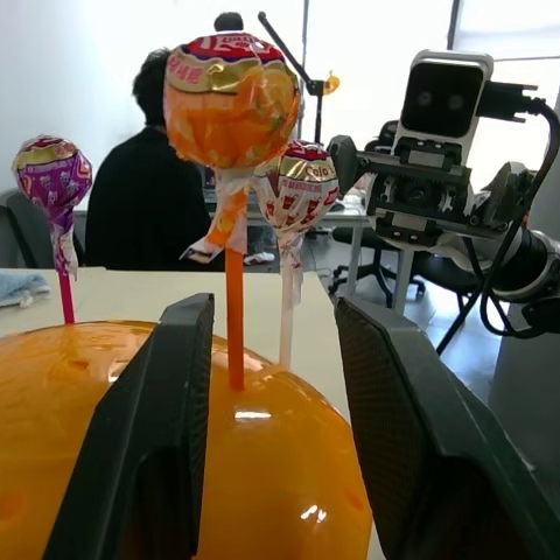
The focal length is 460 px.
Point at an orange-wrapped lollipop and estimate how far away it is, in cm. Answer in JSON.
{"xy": [232, 88], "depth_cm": 10.6}
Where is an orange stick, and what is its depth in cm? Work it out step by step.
Location: (235, 259)
Edges: (234, 251), (234, 389)
Span in pixels = 389 - 251 = 138 px
Physical span: about 3.9 cm
Depth = focal length * physical span / span in pixels = 460 * 3.9 / 138 = 13.0 cm
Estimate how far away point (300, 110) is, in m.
0.118
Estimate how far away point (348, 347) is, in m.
0.104
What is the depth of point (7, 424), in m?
0.099
